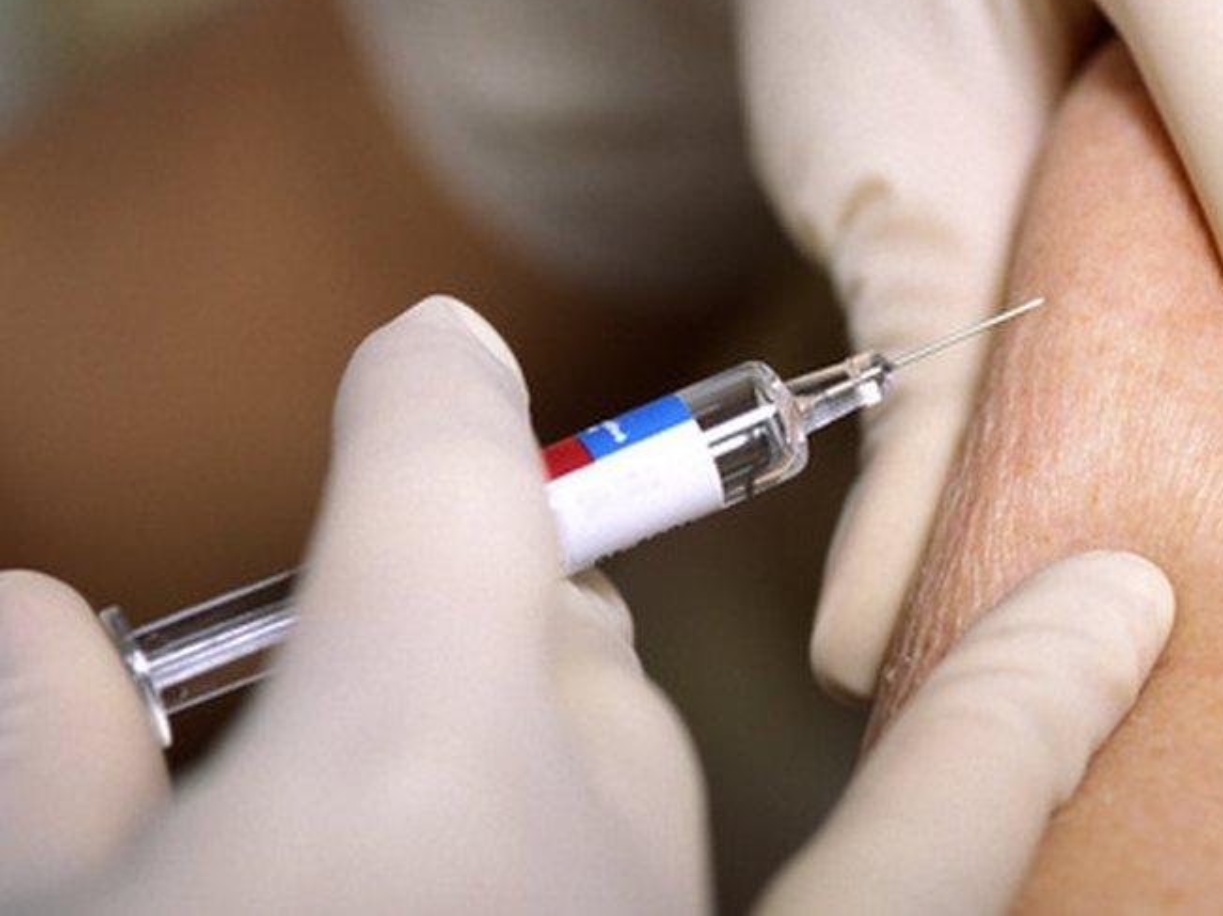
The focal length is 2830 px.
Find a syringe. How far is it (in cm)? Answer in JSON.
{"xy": [584, 503], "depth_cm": 25.7}
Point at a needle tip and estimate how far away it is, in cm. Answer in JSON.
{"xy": [968, 331], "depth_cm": 27.9}
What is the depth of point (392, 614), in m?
0.223
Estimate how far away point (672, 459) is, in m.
0.262
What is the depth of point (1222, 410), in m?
0.274
